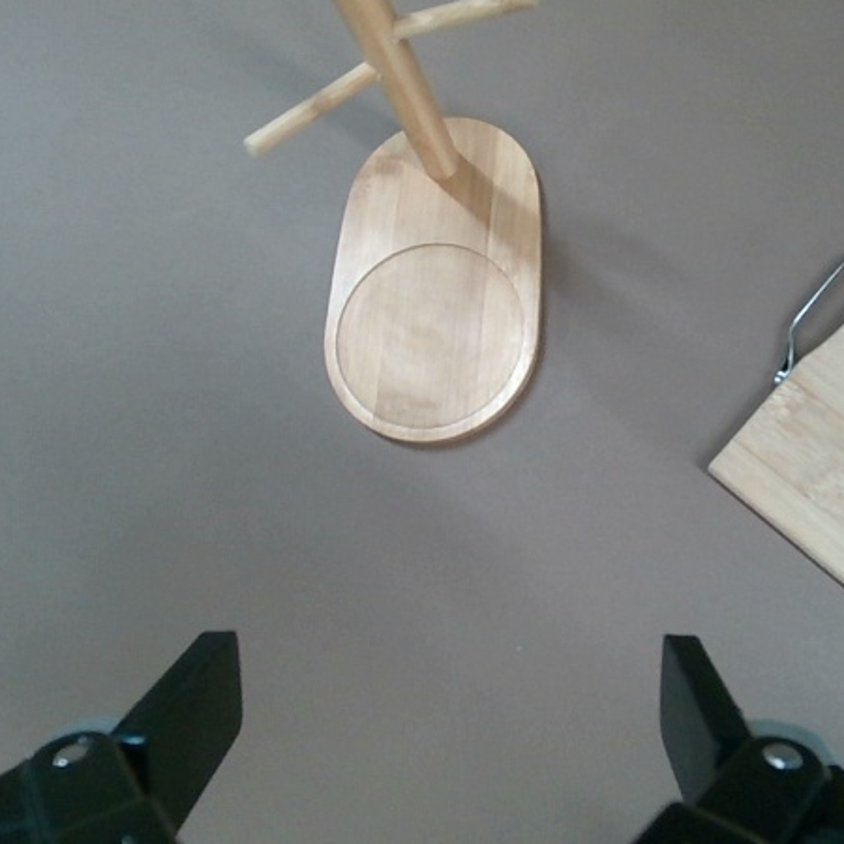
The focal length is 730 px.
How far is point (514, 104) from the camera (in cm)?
48.8
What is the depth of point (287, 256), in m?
0.496
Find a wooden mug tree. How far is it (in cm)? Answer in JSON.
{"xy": [434, 308], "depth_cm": 45.4}
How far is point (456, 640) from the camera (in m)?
0.413
